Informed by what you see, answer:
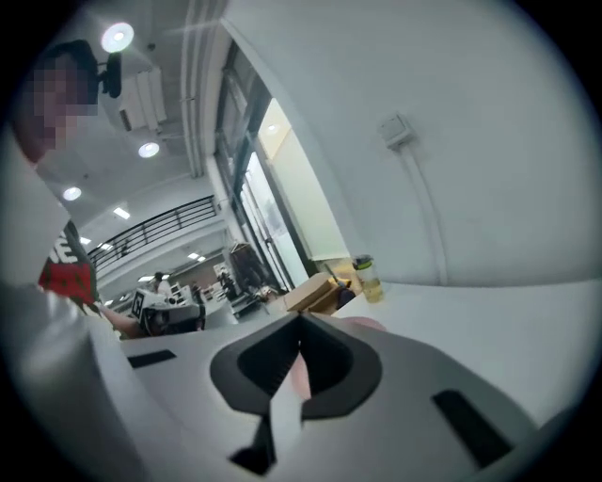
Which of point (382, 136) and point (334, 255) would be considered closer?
point (382, 136)

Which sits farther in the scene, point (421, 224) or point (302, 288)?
point (302, 288)

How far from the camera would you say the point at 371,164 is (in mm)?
417

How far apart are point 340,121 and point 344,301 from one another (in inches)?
28.59

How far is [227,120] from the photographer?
2243 millimetres

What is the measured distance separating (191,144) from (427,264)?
4851 millimetres

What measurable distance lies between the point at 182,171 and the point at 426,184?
5.889 metres

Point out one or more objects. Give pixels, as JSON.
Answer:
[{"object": "pink plate", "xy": [365, 321]}]

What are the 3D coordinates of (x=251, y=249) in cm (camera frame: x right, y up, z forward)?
(-108.4, -14.9, 284.5)

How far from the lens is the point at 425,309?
0.298m

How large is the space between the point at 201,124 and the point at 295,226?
3.517 metres

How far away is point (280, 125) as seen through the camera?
3.650 ft

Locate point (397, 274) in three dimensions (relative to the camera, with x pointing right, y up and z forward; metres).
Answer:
(0.363, -0.123, 0.490)

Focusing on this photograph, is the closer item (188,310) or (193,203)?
(188,310)

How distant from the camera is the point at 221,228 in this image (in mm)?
4189

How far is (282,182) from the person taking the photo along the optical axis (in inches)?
56.61

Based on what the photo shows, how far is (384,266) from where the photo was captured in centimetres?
52.7

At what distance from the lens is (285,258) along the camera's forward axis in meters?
2.045
